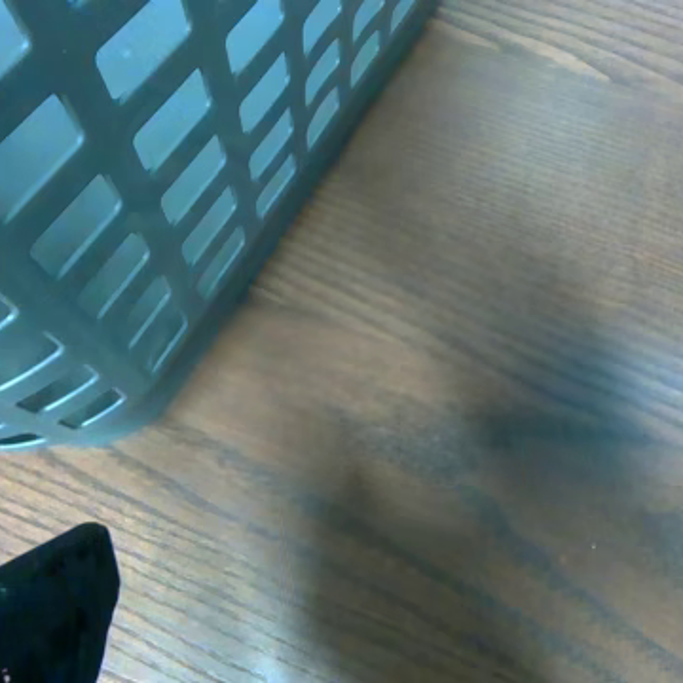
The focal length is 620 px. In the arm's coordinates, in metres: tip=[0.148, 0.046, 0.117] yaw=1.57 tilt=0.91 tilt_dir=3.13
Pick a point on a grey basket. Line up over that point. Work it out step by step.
Grey basket: at (116, 173)
Spot straight below the gripper: (392, 605)
Gap right in the picture ≈ -0.062 m
Gap up in the picture ≈ 0.079 m
Picture right, in the arm's axes = (cos(yaw), sin(yaw)) = (cos(1.57), sin(1.57)) = (0.001, 1.000)
Picture up, in the arm's axes = (-sin(yaw), cos(yaw)) = (-1.000, 0.001)
Move = gap right * picture right + gap up * picture up = -0.062 * (0.001, 1.000) + 0.079 * (-1.000, 0.001) = (-0.079, -0.062) m
Target = tip + move = (0.148, 0.046) + (-0.079, -0.062) = (0.069, -0.016) m
Length of the move = sqrt((-0.079)^2 + (-0.062)^2) = 0.100 m
Lined up to begin with (within 0.02 m)? 0.100 >= 0.02, so no
